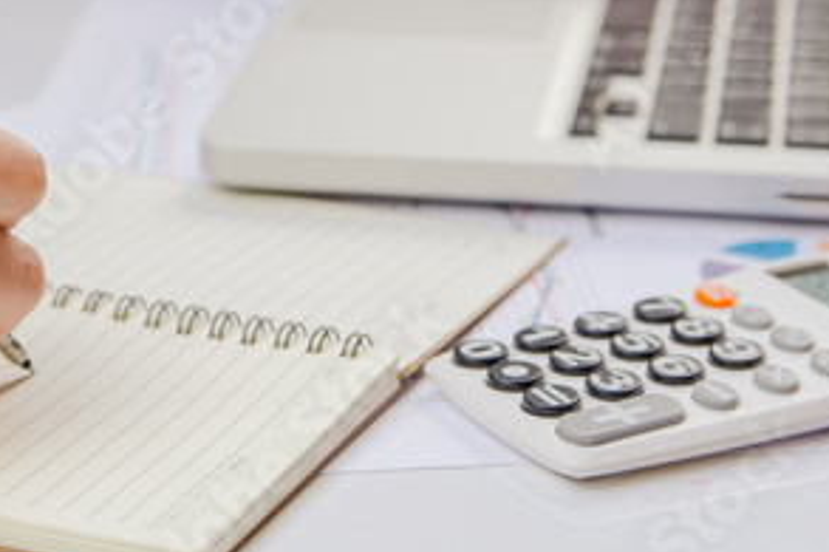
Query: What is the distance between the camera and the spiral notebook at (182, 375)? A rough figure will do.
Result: 0.52 m
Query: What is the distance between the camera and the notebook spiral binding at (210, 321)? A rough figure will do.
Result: 0.54 m
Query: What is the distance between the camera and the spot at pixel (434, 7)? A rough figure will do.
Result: 0.71 m
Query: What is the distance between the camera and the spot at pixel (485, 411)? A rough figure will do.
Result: 0.51 m
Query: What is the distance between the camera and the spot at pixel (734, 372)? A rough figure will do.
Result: 0.51 m
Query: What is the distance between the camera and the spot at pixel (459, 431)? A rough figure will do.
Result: 0.51 m
